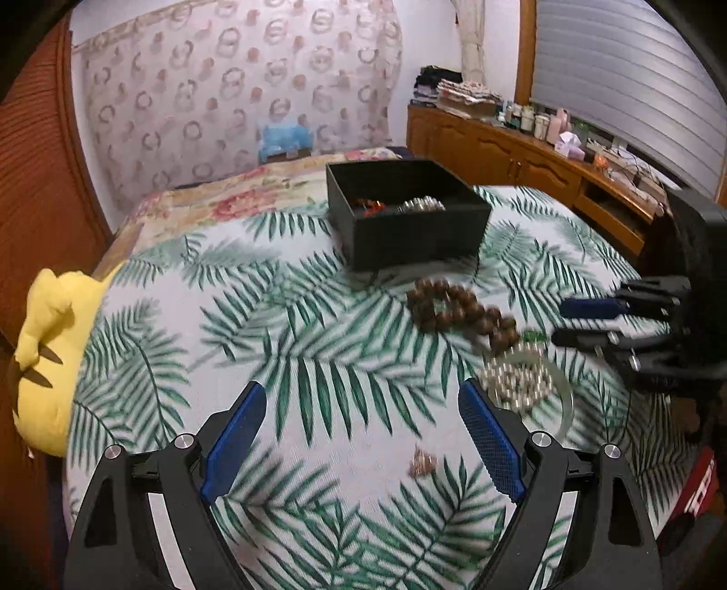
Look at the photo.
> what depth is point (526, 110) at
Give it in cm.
118.5 cm
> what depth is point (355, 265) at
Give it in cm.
22.9 cm
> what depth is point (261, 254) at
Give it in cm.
25.5 cm
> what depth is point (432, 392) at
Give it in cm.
16.5 cm
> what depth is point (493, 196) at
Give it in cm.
35.9 cm
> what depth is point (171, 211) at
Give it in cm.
93.5 cm
